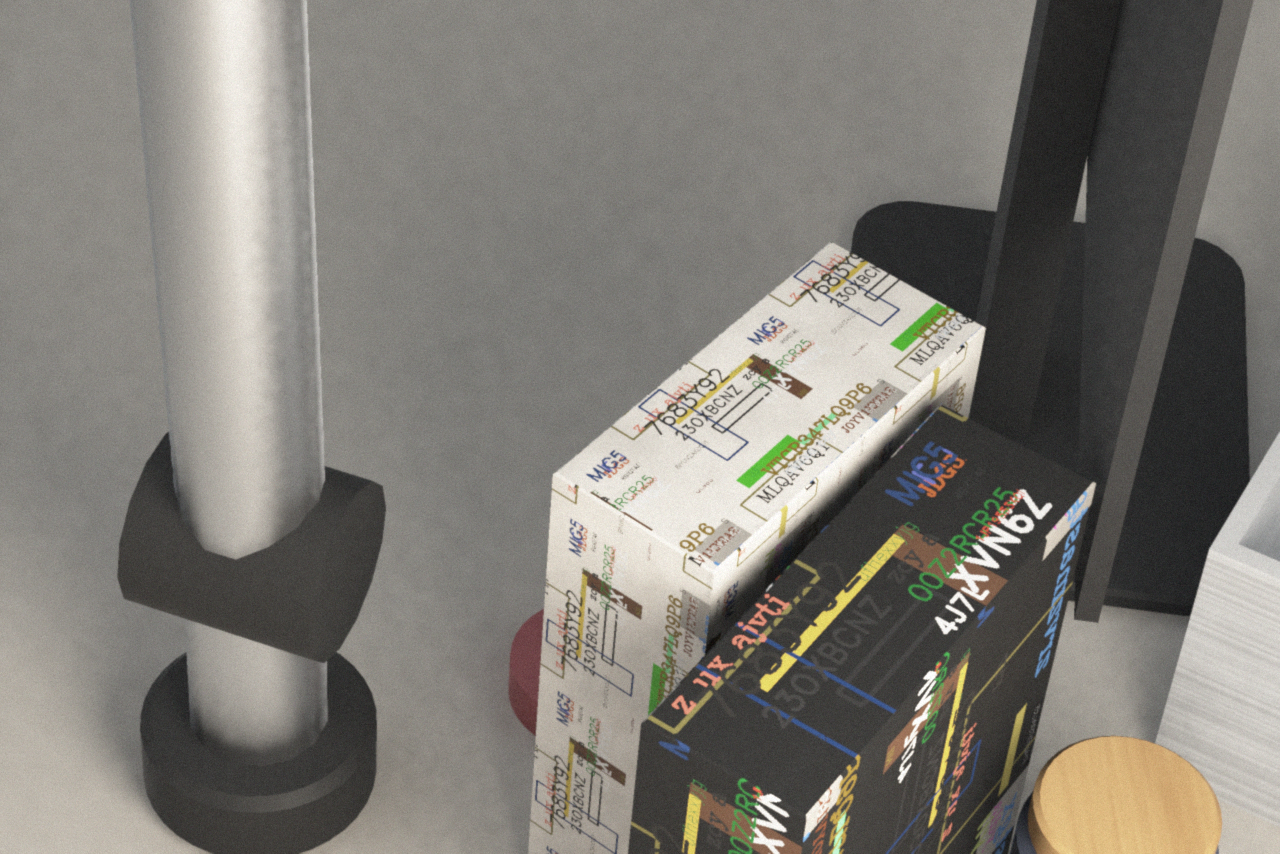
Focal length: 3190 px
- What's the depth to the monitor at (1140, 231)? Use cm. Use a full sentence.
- Relative to the camera, the monitor at (1140, 231) sits at a depth of 99.6 cm.
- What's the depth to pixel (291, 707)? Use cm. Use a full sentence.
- Relative to the camera, pixel (291, 707) sits at a depth of 110.3 cm.
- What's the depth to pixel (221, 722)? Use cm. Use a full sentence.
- Relative to the camera, pixel (221, 722) sits at a depth of 110.7 cm.
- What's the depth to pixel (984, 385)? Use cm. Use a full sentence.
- Relative to the camera, pixel (984, 385) sits at a depth of 128.4 cm.
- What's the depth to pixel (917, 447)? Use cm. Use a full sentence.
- Relative to the camera, pixel (917, 447) sits at a depth of 100.9 cm.
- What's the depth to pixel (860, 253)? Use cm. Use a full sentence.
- Relative to the camera, pixel (860, 253) sits at a depth of 137.1 cm.
